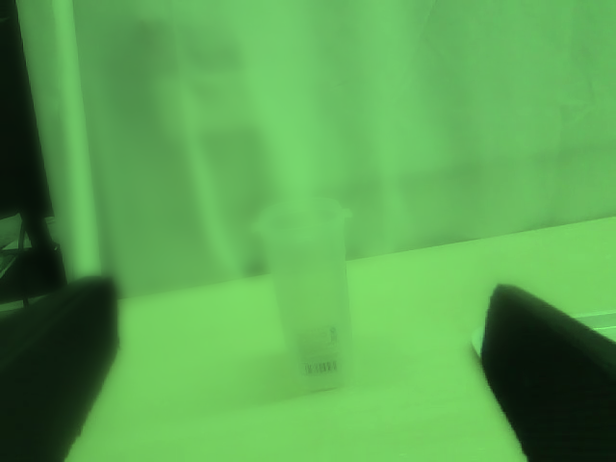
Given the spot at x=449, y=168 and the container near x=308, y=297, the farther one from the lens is the spot at x=449, y=168.
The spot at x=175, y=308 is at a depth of 63.4 cm.
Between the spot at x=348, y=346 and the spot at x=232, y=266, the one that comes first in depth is the spot at x=348, y=346.
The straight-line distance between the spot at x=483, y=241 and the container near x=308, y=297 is 38.6 cm.
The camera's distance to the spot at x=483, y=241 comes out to 70.1 cm.
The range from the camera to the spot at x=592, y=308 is 51.4 cm.
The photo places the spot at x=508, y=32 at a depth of 62.6 cm.
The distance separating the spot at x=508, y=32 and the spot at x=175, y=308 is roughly 57.0 cm.
